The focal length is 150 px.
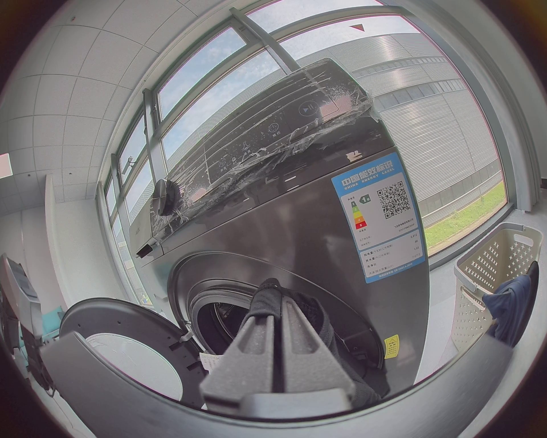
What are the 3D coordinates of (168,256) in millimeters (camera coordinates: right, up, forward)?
(-199, -72, 237)

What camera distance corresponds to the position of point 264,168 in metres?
0.138

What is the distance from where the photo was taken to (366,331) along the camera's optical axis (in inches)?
5.36

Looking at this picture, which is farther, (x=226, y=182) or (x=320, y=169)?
(x=226, y=182)

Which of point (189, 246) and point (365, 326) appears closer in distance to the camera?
point (365, 326)

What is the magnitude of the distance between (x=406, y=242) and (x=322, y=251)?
82mm

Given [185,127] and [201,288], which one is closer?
[201,288]

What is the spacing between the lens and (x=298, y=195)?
0.136m

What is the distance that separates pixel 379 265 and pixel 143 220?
41.5 centimetres

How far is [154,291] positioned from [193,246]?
0.968ft

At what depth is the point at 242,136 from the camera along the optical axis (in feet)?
0.471

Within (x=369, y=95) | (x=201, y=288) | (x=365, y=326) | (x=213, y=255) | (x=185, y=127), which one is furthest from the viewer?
(x=185, y=127)

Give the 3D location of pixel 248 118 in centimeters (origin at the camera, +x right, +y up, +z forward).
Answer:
(-2.8, 10.9, 14.1)

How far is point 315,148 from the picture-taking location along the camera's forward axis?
0.120 m

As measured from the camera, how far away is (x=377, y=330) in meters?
0.129

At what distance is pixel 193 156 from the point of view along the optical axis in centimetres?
18.1

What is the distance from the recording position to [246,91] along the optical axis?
93.7cm

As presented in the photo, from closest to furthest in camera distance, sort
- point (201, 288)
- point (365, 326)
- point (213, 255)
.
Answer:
point (365, 326) → point (213, 255) → point (201, 288)

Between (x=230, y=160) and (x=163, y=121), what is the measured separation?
73.19 inches

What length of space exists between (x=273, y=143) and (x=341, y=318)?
209 mm

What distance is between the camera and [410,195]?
10.2 centimetres

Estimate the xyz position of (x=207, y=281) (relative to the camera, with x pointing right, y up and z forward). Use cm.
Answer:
(-11.2, -10.4, 22.3)

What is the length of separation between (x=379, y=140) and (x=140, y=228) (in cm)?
44.7
